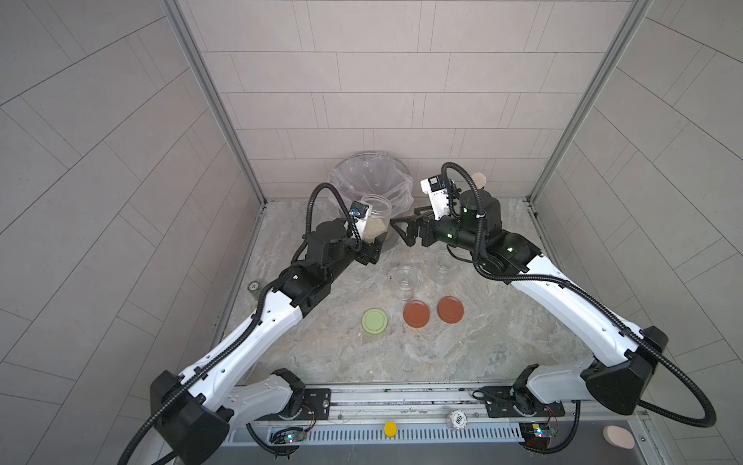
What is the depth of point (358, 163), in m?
0.987
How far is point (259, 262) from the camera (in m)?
1.016
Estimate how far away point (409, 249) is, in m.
1.064
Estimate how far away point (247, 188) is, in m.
1.164
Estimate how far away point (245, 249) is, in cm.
111.0
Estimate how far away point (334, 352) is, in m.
0.829
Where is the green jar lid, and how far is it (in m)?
(374, 321), 0.878 m
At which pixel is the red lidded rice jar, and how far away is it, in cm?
(405, 280), 97.8 cm
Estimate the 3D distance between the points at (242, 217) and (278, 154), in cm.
28.0
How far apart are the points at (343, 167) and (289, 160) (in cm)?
28.4
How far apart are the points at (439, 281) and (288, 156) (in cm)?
73.1
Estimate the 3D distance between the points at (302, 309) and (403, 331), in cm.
45.5
